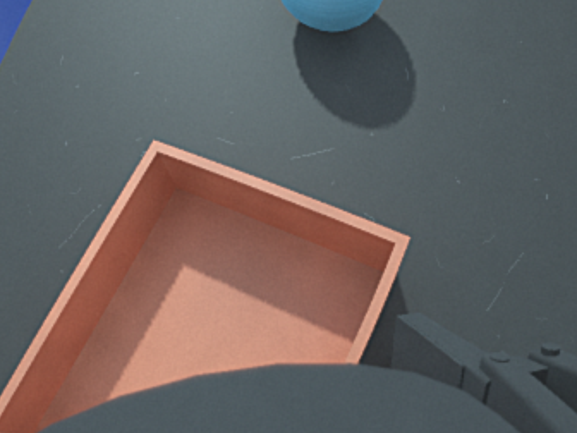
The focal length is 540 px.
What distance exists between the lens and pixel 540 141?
0.722ft

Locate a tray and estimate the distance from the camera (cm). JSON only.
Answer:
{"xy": [200, 291], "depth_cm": 19.8}

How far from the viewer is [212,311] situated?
19.4cm

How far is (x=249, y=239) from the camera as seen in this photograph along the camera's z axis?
0.674 ft

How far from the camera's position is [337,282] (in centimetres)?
19.7

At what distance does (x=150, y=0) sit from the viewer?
268mm

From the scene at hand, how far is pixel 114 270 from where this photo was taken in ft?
0.628

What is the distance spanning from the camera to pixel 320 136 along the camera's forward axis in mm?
226
